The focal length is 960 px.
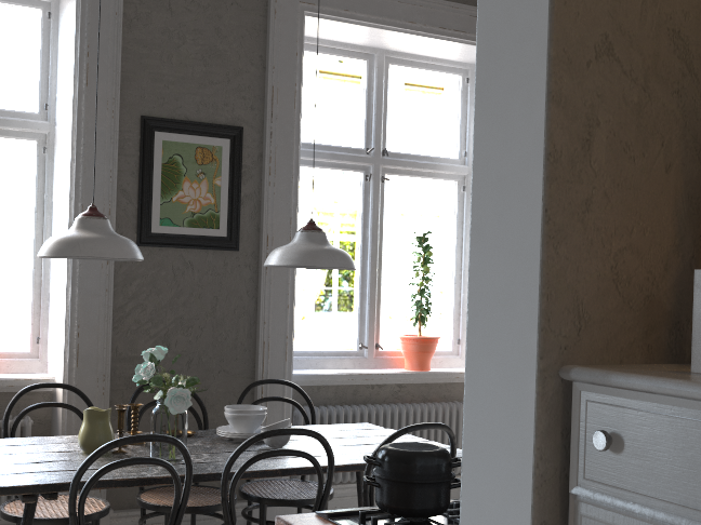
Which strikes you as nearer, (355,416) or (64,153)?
(64,153)

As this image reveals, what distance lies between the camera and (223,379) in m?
4.72

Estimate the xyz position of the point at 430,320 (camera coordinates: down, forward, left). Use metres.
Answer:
(0.61, 10.06, -0.83)

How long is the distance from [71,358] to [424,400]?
6.96ft

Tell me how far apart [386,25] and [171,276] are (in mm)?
1789

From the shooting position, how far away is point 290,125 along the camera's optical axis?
16.0 feet

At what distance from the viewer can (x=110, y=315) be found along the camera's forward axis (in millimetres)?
4414

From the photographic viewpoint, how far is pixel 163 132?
15.0 feet

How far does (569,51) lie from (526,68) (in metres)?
0.07

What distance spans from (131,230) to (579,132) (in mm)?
3395

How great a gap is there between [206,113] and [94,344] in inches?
48.7

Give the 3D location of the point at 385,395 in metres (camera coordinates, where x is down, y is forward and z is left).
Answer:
(0.76, 5.42, -0.20)

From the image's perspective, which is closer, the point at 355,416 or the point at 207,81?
the point at 207,81

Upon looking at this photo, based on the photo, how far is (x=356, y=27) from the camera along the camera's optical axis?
514cm

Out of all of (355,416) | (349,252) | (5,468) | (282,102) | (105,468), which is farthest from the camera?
(349,252)

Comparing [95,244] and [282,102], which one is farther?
[282,102]

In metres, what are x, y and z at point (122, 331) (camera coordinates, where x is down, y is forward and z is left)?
(0.32, 4.48, 1.07)

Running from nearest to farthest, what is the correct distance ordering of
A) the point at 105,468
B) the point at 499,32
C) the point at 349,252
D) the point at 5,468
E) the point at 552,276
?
the point at 552,276 → the point at 499,32 → the point at 105,468 → the point at 5,468 → the point at 349,252

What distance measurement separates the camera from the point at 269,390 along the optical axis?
481 centimetres

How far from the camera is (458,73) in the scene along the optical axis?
589cm

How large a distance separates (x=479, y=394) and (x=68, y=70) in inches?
139

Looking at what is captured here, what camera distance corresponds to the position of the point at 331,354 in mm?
5457

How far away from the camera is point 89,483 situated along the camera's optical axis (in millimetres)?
2869
